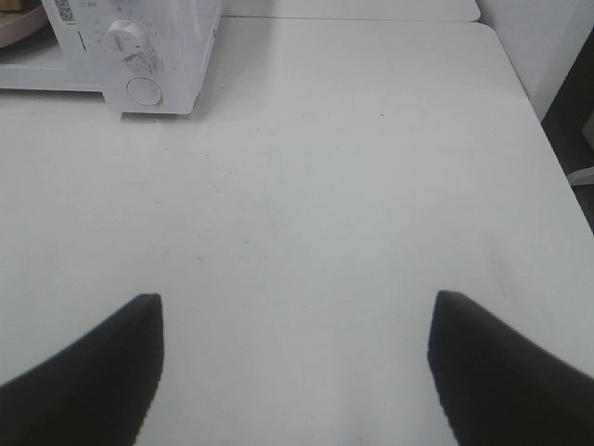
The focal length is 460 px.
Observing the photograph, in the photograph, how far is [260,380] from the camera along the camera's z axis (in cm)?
34.5

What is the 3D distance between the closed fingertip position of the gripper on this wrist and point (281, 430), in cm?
23.8

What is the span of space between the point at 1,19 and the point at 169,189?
0.882 feet

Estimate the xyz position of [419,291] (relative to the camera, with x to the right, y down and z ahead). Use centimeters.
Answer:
(10.5, 7.4, 39.6)

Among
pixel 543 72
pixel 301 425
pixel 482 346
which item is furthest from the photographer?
pixel 543 72

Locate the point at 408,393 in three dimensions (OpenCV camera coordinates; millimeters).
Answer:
(82, 137, 340)

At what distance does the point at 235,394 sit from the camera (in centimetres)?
33.9

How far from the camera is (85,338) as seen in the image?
9.0 centimetres

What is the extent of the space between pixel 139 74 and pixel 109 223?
158mm

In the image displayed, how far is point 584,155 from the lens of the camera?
4.618 feet

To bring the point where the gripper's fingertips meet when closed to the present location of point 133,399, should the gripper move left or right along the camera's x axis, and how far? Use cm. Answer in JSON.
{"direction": "left", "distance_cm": 3.5}

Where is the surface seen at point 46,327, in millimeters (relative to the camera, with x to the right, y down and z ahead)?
(-198, 98, 372)

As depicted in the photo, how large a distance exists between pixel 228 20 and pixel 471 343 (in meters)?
0.68

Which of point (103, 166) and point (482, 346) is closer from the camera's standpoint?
point (482, 346)

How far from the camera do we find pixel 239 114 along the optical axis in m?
0.55

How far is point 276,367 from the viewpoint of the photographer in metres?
0.35

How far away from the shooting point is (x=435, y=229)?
439mm

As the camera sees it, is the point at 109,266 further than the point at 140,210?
No

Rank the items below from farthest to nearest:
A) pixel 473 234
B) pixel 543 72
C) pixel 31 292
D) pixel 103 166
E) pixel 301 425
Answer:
pixel 543 72, pixel 103 166, pixel 473 234, pixel 31 292, pixel 301 425

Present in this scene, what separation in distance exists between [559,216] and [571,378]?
1.410 feet

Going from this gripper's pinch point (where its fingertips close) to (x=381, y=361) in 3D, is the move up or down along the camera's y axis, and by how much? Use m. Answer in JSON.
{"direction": "down", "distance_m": 0.088}

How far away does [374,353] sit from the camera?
35.9 centimetres

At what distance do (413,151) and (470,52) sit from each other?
0.23 meters

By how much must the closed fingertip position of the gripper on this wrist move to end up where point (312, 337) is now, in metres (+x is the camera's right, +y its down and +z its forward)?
(0.012, 0.074, 0.247)

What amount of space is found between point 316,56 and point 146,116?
24.3cm

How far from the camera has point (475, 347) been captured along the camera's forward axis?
96 mm
